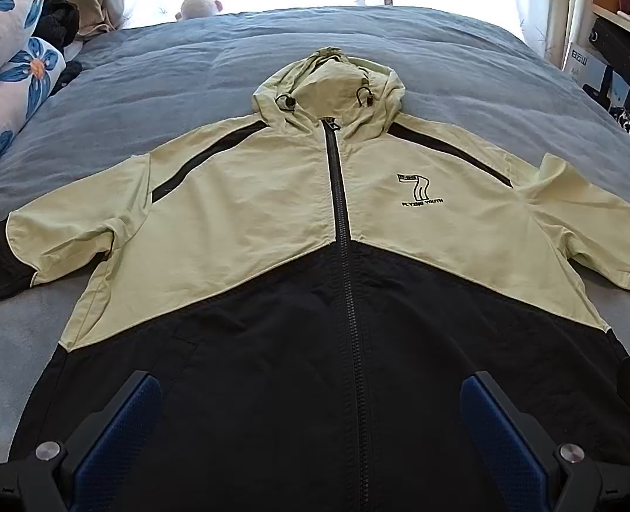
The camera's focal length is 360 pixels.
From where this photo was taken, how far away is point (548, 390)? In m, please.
Approximately 0.239 meters
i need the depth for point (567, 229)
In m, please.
Approximately 0.359 meters
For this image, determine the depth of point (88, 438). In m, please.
Approximately 0.069 meters
